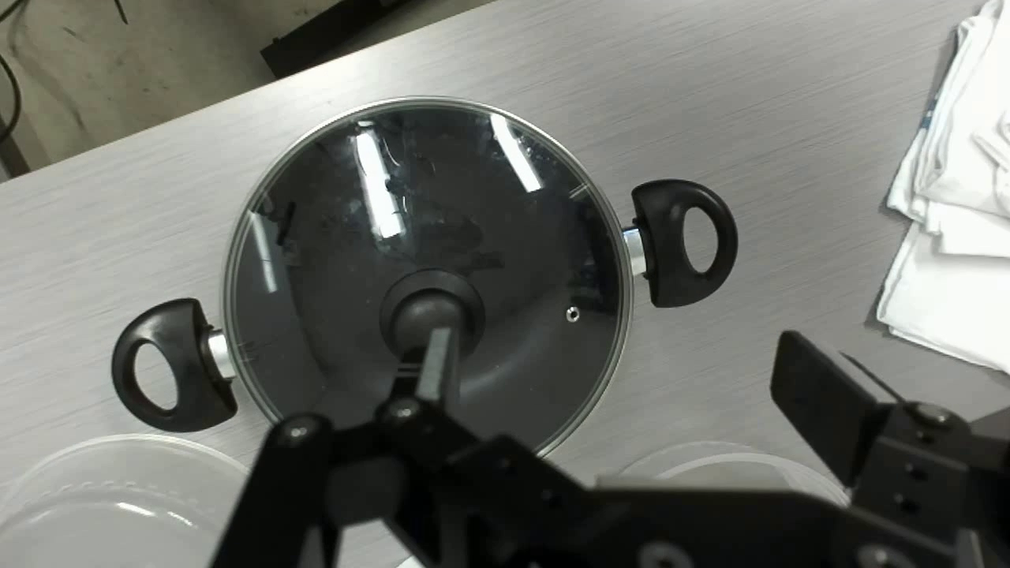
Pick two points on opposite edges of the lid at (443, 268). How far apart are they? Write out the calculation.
True size: about 24.5 cm
Endpoints: (233, 245), (627, 289)
Size in the image = sqrt((627 - 233)^2 + (289 - 245)^2) = 396 px
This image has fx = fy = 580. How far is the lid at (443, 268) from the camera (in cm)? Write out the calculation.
Distance from the camera = focal length * true size / size in the image = 580 * 24.5 / 396 = 35.9 cm
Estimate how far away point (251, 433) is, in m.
0.480
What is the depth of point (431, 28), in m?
0.424
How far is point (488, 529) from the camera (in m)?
0.094
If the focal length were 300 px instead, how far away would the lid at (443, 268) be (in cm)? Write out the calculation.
Distance from the camera = focal length * true size / size in the image = 300 * 24.5 / 396 = 18.6 cm
